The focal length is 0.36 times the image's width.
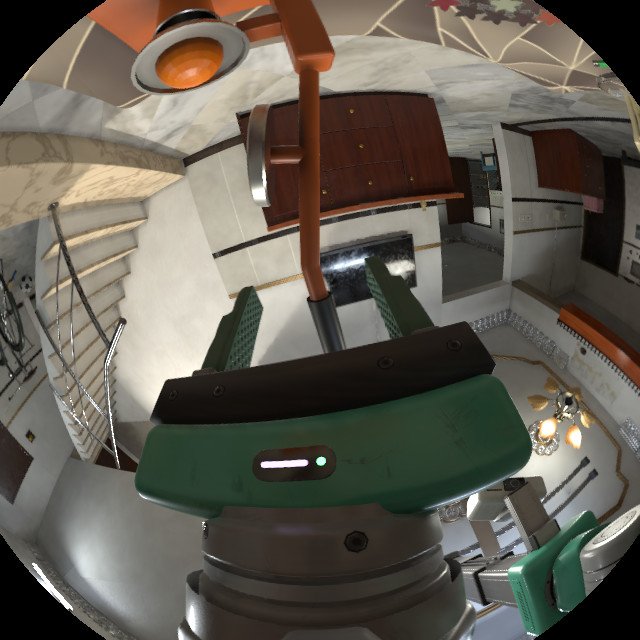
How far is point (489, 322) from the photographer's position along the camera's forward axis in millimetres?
2568

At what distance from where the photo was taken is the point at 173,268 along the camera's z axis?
1.90 metres

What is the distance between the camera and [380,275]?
11.9 cm

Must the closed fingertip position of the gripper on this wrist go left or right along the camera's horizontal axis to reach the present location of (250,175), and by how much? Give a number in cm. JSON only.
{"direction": "left", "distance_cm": 4.1}

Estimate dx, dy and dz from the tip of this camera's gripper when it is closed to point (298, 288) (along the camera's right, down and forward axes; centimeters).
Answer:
(-19.5, -27.0, 199.4)

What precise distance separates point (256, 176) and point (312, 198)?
53 mm

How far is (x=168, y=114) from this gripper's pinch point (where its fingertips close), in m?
1.44

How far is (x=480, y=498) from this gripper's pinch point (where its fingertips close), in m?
0.53

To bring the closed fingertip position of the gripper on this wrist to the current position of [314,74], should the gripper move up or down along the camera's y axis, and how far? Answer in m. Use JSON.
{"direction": "up", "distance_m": 0.180}

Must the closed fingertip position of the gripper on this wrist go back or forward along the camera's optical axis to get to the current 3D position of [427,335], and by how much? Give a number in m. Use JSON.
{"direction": "back", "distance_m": 0.088}

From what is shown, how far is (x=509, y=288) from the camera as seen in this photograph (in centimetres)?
239.3

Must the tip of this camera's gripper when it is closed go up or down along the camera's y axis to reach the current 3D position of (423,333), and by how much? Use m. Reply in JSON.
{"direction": "down", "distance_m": 0.028}

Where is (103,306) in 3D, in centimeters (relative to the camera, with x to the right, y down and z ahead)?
(-216.0, -13.5, 159.4)

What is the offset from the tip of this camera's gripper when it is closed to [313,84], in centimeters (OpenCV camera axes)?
(0.1, -16.9, -3.1)

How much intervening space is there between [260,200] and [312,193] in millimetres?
42

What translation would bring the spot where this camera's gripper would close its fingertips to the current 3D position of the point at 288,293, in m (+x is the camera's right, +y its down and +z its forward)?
(-0.290, -0.225, 2.007)

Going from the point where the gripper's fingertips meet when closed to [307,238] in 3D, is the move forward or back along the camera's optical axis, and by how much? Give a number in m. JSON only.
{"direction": "forward", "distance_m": 0.035}

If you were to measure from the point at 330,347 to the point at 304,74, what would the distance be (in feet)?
0.86

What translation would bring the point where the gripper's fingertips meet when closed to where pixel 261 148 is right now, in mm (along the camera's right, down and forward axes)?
(-32, -87, -33)

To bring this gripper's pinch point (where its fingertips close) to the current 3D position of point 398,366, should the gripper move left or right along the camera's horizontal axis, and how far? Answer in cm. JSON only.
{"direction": "right", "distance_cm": 2.7}
